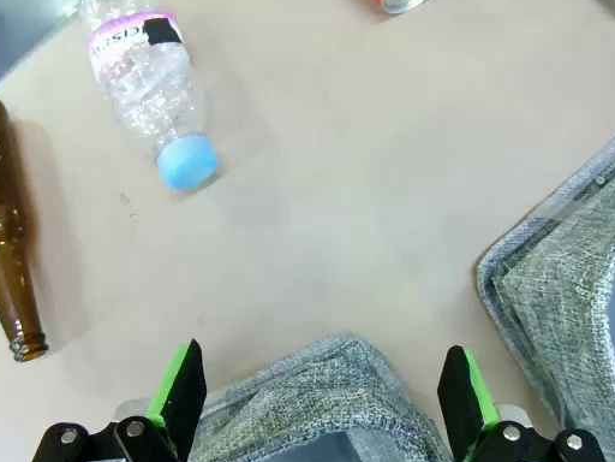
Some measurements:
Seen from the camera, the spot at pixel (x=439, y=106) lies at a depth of 23.9 cm.
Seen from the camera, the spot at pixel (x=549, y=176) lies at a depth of 22.7 cm.
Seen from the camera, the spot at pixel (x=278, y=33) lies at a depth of 25.6 cm.
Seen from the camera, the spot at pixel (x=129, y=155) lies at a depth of 25.9 cm.
